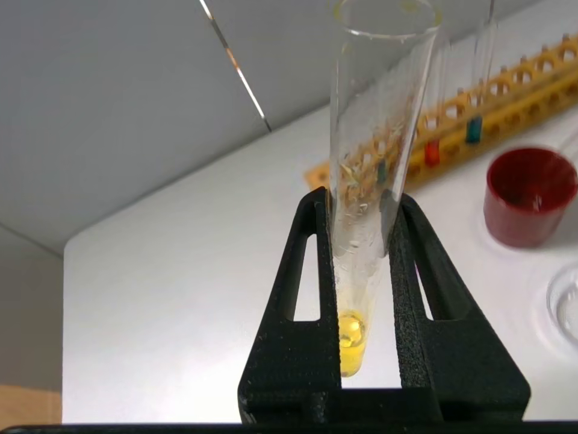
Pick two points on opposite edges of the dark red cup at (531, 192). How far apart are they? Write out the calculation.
Real size ≈ 10.7 cm
Edge pixels: (526, 247), (536, 147)
Apparent size = √((536 − 526)² + (247 − 147)²) = 100 px
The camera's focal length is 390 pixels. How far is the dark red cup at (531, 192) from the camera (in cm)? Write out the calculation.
Distance = focal length × real size ÷ apparent size = 390 × 10.7 ÷ 100 = 41.7 cm
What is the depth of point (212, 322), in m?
0.488
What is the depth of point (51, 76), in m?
0.455
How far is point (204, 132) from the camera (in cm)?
60.1
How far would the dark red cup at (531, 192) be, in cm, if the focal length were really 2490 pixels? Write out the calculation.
Distance = focal length × real size ÷ apparent size = 2490 × 10.7 ÷ 100 = 266.4 cm
